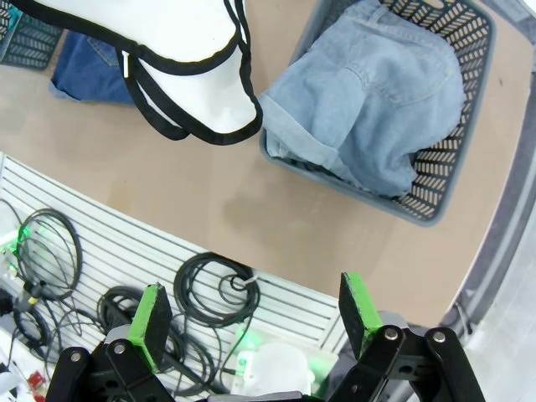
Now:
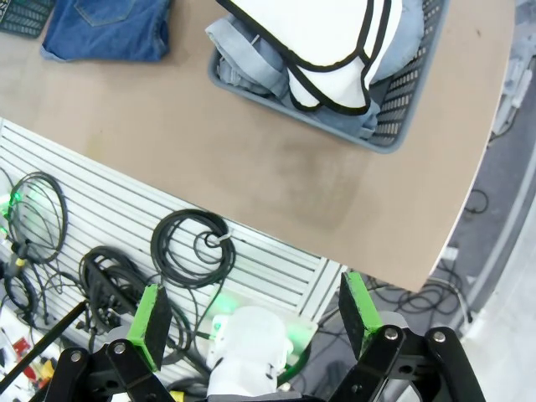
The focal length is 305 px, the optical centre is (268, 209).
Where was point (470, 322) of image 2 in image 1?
[470, 334]
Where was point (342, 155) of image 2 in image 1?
[375, 211]
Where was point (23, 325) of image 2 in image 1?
[38, 359]
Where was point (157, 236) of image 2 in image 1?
[180, 277]
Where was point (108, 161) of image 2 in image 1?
[134, 213]
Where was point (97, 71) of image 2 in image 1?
[117, 115]
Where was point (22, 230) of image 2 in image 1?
[32, 266]
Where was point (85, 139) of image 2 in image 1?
[107, 188]
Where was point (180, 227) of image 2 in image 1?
[204, 269]
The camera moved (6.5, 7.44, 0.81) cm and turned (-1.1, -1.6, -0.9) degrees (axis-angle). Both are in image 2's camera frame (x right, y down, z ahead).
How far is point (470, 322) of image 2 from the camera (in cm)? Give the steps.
In image 1: (470, 334)
Lens distortion: too large to triangulate
Estimated depth ≈ 128.1 cm
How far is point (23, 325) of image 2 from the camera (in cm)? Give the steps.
In image 1: (38, 359)
Lens distortion: too large to triangulate
Estimated depth ≈ 65.4 cm
